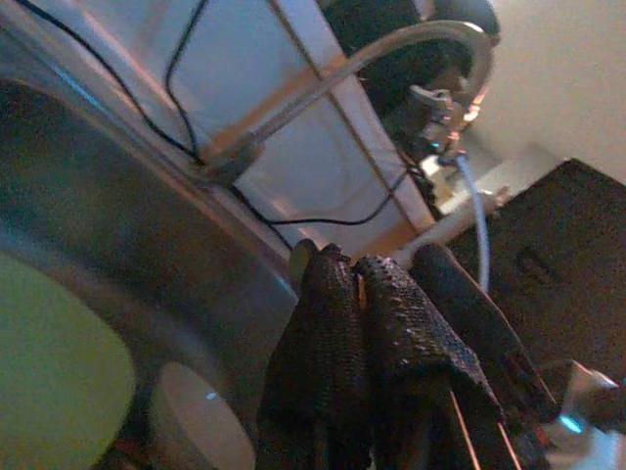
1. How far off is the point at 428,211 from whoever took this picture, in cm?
67.9 cm.
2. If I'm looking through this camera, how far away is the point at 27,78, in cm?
29.9 cm.
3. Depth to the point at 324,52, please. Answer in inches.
18.0 in.
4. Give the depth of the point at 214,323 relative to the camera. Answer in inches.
20.9 in.
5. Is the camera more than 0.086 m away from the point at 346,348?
No.
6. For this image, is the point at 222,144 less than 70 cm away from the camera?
Yes.
